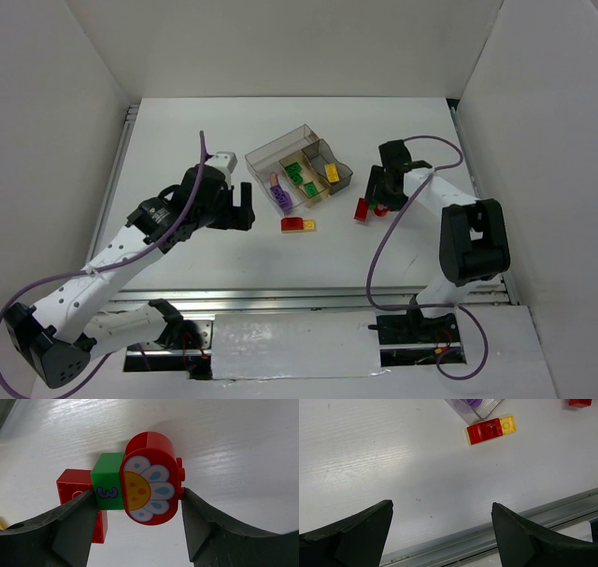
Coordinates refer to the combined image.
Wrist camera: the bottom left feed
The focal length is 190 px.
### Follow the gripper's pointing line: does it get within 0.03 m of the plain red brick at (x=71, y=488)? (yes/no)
No.

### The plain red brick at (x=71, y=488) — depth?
Approximately 0.153 m.

